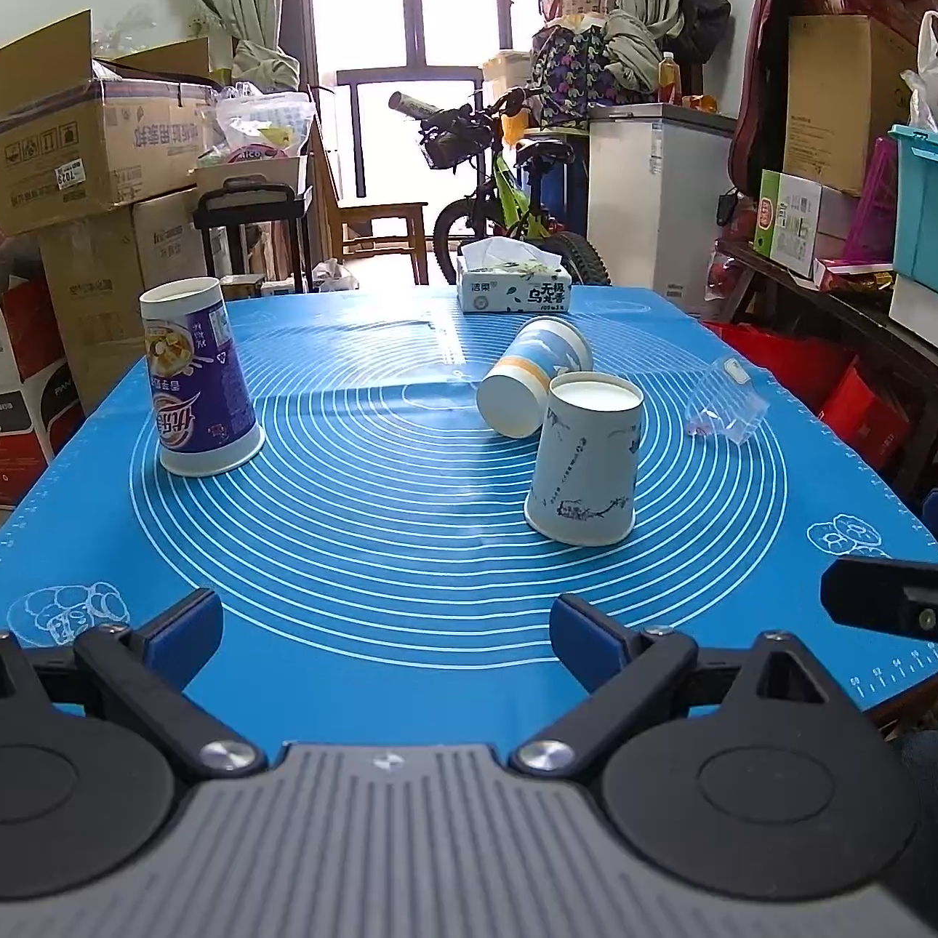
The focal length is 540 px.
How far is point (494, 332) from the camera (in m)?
0.57
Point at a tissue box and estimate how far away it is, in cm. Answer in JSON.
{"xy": [488, 289], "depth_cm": 60.9}
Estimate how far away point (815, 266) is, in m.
0.80
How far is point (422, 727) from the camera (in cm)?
20.2
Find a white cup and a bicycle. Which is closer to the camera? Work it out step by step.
White cup: at (580, 499), depth ≈ 27.4 cm
Bicycle: at (455, 135), depth ≈ 143.1 cm
Depths: 27.4 < 143.1
Closer to the camera: white cup
